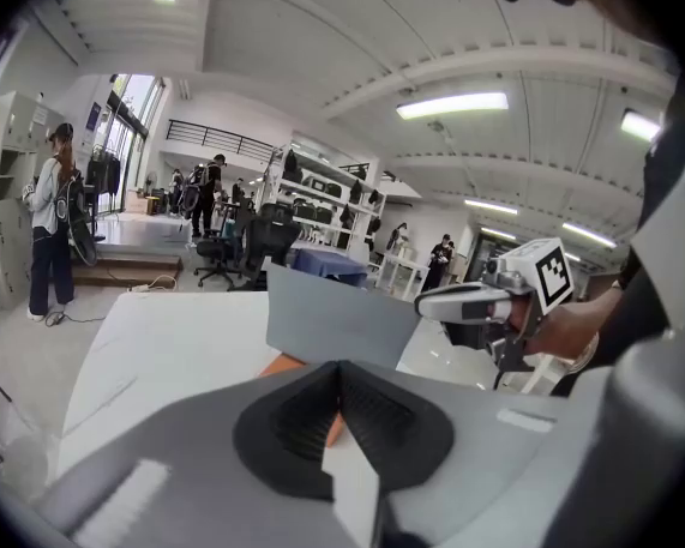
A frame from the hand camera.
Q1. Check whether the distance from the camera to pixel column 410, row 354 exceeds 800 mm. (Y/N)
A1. Y.

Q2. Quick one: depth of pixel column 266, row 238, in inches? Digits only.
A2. 60.6

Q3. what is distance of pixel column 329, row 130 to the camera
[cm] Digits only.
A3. 274.6

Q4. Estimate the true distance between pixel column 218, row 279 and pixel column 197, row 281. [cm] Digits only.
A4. 28.6

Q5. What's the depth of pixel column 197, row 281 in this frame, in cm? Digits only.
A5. 188.1

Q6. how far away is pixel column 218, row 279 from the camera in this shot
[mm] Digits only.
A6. 2105

